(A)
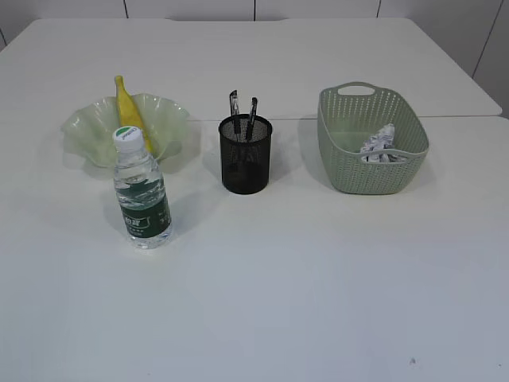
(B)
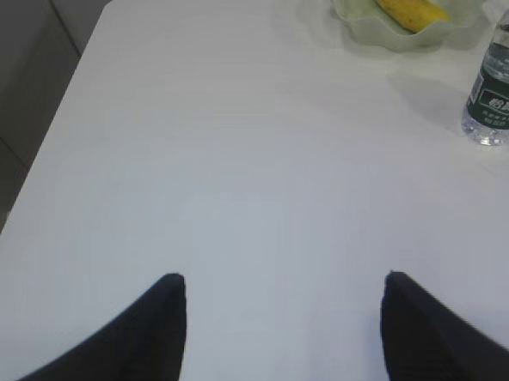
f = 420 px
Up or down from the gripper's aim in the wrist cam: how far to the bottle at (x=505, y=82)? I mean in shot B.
up 2.9 cm
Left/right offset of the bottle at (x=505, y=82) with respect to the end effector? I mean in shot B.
right 19.8 cm
